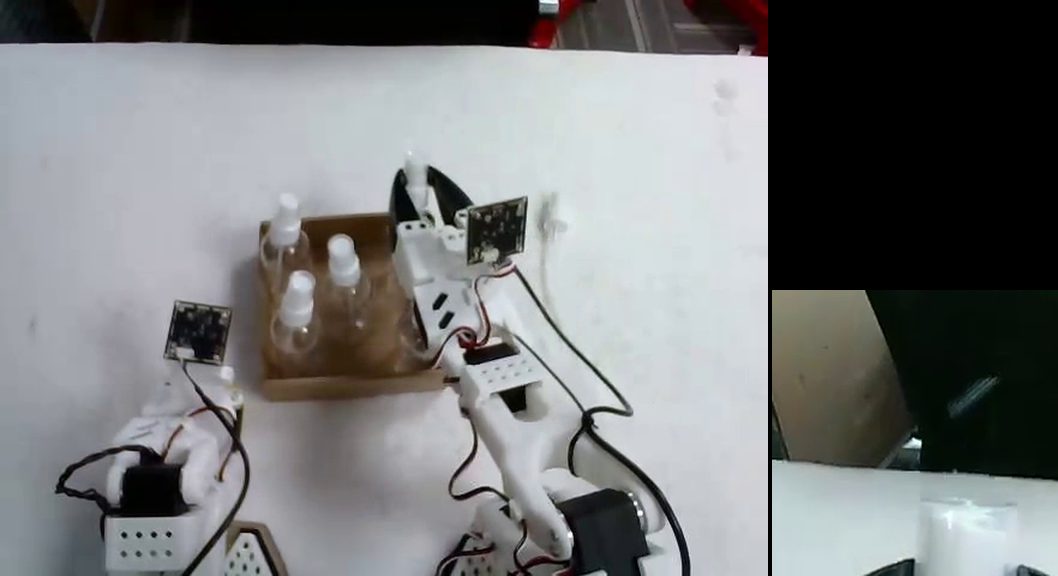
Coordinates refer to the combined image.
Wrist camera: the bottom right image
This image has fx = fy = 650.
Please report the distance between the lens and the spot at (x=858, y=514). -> Roughly 43.0 cm.
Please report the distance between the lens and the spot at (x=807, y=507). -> Roughly 44.7 cm.
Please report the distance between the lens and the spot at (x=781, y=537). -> Roughly 41.4 cm.
